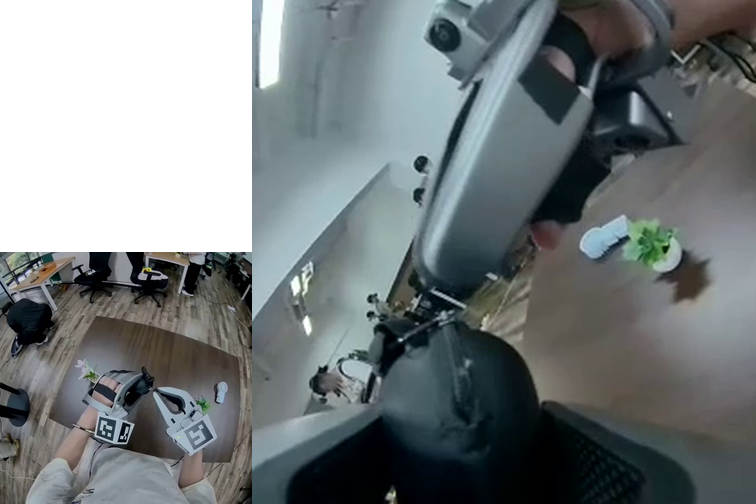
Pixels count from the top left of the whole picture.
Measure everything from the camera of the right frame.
[request] Point (x=361, y=95) is how far from the camera?
A: 18.2 feet B: 4.6 feet C: 9.2 feet
[reply] C
[request] Which would the camera see as farther away: point (x=396, y=123) or point (x=609, y=404)?
A: point (x=609, y=404) B: point (x=396, y=123)
[reply] B
[request] what depth is point (x=320, y=138) at
A: 9.4 feet B: 4.5 feet
[reply] A
